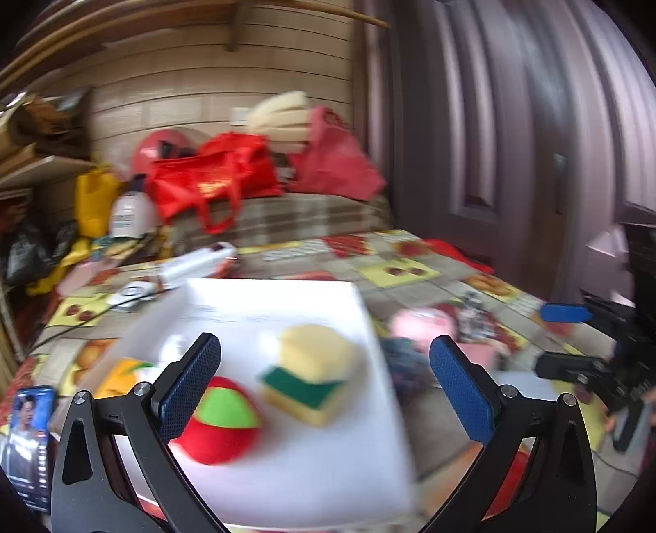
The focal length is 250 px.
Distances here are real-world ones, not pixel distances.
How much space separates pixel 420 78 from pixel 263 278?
0.988 m

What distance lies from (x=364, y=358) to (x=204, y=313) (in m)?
0.231

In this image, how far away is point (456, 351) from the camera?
0.088m

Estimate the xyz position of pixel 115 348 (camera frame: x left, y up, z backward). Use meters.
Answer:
(0.208, -0.080, -0.177)

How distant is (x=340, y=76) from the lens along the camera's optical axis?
0.995 m

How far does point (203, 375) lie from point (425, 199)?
39.61 inches

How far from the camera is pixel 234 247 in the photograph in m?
0.733

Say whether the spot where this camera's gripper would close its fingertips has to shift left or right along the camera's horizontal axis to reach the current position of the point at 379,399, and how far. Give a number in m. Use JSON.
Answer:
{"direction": "right", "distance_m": 0.042}

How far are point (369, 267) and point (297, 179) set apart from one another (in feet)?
1.610

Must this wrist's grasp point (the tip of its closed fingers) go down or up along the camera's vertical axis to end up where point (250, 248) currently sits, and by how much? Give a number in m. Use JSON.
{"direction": "up", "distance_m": 0.084}

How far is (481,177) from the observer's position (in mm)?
708

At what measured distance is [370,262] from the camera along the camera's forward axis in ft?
1.793

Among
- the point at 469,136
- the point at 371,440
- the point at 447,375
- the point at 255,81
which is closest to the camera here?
the point at 447,375

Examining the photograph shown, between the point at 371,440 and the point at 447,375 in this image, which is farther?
the point at 371,440

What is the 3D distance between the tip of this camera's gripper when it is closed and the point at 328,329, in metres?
0.095

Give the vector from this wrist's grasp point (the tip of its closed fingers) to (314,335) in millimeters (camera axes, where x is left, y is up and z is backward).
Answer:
(9, -22, -78)

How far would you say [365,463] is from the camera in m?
0.137

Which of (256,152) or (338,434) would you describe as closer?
(338,434)

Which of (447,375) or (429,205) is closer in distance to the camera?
(447,375)

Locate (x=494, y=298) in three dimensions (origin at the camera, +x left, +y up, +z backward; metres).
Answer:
(-0.296, -0.052, -0.368)

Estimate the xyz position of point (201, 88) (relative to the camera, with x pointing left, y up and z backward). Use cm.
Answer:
(52.1, 76.1, -77.5)

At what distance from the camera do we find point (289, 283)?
1.134 feet

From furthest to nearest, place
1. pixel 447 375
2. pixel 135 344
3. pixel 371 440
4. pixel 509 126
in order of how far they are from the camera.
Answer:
pixel 509 126 > pixel 135 344 > pixel 371 440 > pixel 447 375

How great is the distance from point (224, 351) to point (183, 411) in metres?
0.203

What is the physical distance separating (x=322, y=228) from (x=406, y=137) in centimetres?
47.9

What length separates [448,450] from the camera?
140 mm

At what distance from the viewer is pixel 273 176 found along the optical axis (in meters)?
0.755
